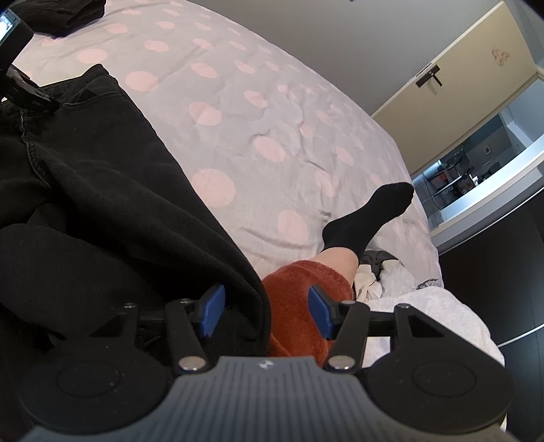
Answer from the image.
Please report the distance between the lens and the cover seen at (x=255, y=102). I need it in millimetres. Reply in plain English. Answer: The camera is 536 millimetres from the cover seen at (x=255, y=102).
